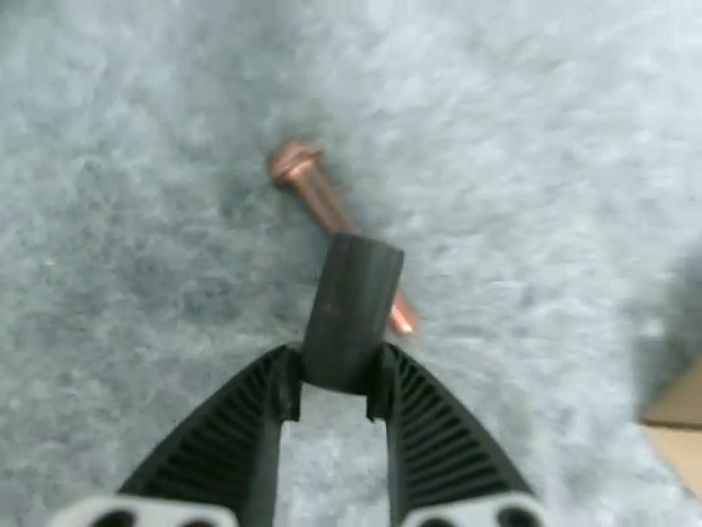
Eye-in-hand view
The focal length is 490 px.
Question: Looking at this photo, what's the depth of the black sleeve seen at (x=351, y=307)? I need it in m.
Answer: 0.121m

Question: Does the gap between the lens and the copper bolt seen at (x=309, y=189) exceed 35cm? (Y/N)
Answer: N

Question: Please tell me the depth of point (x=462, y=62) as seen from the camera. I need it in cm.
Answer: 20.0cm

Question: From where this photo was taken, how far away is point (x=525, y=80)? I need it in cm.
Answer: 20.4cm

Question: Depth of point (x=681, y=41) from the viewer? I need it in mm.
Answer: 229mm

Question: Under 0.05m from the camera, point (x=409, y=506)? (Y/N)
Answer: N

